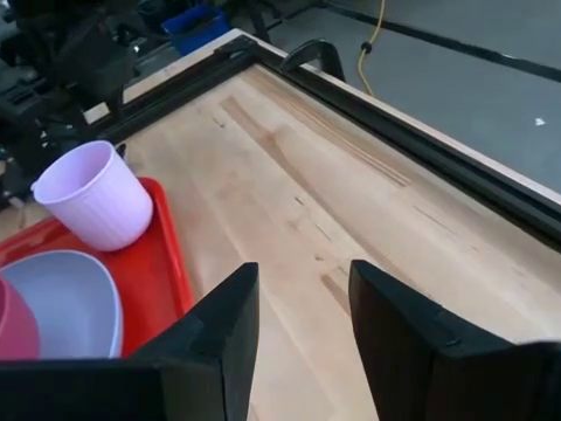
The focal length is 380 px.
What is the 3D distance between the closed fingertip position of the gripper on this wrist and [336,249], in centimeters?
21.7

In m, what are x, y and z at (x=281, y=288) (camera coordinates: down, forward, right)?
(0.064, 0.312, 0.000)

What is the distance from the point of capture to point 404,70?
2096 millimetres

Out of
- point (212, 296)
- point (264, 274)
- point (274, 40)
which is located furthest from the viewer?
point (274, 40)

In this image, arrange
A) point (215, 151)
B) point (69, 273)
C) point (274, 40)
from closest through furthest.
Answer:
point (69, 273)
point (215, 151)
point (274, 40)

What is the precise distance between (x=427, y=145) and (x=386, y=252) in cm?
11.5

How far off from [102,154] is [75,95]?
0.07 metres

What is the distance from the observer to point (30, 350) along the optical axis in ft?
0.90

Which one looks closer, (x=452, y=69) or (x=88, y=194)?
(x=88, y=194)

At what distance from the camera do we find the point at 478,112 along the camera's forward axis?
1.69m

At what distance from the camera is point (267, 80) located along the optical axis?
0.57 metres

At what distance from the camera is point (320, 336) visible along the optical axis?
27.4 cm

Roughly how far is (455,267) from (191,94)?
47.2 centimetres

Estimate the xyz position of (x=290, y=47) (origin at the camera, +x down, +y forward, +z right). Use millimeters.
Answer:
(-1178, 2728, 69)

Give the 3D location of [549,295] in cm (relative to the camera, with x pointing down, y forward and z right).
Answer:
(5.5, 24.7, 17.3)

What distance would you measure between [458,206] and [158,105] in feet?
1.51

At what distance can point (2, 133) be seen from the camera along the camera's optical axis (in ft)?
1.58

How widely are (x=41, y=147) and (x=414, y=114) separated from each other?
65.32 inches

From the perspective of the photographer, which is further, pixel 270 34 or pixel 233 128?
pixel 270 34

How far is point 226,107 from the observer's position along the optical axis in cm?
55.0

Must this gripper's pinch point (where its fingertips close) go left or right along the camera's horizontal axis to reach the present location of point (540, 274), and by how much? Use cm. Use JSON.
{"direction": "right", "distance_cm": 16.8}

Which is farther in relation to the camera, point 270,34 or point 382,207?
point 270,34

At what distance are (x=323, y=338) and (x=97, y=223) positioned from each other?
0.24m

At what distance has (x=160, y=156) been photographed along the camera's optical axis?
0.51 m

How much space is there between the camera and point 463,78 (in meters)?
1.90

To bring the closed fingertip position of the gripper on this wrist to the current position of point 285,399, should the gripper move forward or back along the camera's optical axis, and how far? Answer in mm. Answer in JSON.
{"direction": "forward", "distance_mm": 141}

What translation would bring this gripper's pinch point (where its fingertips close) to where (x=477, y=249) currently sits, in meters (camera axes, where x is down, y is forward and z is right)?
(0.010, 0.174, 0.139)
